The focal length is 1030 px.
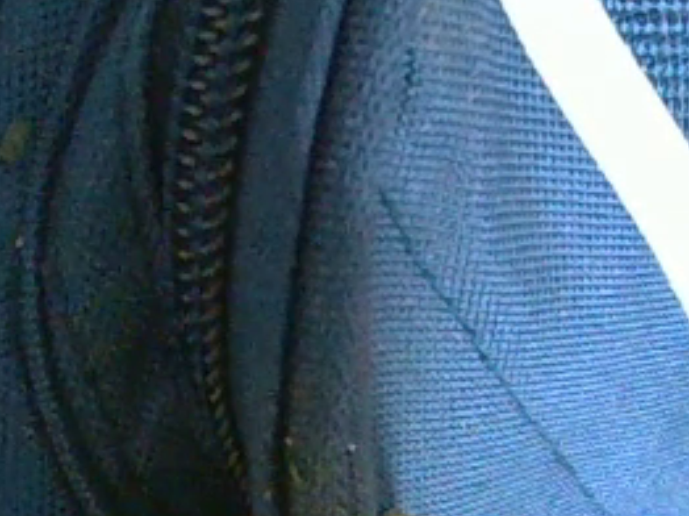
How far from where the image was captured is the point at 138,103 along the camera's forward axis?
79mm

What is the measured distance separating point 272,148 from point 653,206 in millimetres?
54

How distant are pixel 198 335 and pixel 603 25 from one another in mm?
48

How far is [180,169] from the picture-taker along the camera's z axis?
7.7 centimetres

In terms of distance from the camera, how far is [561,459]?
0.111 metres

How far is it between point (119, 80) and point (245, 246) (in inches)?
0.67

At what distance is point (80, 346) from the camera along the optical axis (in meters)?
0.081

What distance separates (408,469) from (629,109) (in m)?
0.042

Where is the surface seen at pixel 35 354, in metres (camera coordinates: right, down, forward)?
(-0.024, 0.007, 0.080)

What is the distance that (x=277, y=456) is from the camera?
0.250 feet

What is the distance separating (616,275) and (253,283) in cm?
4.8

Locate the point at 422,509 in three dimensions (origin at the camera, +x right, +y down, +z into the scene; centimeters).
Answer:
(0.7, 2.3, 9.5)

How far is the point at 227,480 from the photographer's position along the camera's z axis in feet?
0.281

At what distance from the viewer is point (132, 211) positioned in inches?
3.20

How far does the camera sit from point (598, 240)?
10.5 cm

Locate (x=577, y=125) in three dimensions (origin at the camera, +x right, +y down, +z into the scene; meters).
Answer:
(0.022, -0.013, 0.097)

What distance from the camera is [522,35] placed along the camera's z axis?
87 mm
